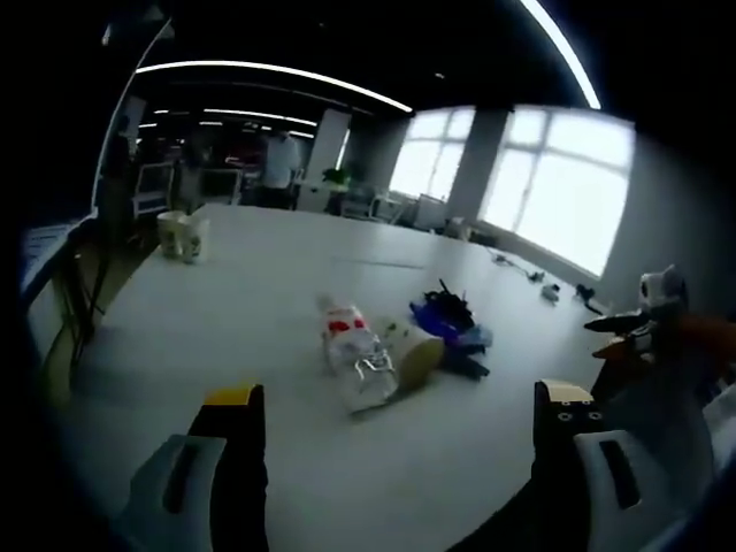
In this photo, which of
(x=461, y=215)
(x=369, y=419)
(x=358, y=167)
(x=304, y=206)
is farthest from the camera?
(x=358, y=167)

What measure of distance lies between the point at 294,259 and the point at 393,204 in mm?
3077

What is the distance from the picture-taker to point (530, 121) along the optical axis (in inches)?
86.24

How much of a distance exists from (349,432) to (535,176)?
9.892 ft

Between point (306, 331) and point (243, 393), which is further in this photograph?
point (306, 331)

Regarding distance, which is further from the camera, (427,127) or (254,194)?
(427,127)

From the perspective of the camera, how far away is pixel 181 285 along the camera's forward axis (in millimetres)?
288

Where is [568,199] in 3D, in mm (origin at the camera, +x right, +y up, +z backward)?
(1876, 882, -1969)

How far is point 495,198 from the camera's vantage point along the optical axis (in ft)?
9.032

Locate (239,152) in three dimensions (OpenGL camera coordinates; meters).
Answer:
(-1.928, 1.668, -2.350)

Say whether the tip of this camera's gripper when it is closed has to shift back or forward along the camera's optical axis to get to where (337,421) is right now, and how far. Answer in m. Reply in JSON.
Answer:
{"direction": "forward", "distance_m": 0.075}

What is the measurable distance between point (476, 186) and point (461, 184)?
27.5cm

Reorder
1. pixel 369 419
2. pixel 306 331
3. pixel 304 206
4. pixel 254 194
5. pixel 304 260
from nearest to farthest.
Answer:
1. pixel 369 419
2. pixel 306 331
3. pixel 304 260
4. pixel 254 194
5. pixel 304 206

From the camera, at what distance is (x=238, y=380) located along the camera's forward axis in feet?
0.650

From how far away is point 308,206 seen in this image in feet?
9.709

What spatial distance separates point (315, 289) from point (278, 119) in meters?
5.782

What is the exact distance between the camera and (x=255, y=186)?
239.6 centimetres

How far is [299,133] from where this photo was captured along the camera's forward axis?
15.152 ft

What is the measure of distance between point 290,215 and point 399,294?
2.163ft

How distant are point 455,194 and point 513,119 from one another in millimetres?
1427

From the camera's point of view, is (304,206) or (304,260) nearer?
(304,260)

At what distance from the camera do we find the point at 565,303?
930mm

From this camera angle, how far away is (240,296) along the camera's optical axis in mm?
329

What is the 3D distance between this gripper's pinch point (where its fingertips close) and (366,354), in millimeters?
113

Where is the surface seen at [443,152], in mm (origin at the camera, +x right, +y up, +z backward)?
(836, 2082, -3442)

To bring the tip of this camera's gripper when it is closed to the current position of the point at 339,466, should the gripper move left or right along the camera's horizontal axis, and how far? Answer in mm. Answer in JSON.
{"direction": "left", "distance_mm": 39}

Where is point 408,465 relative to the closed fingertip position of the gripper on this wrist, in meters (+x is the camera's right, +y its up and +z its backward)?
(0.018, -0.110, -0.048)
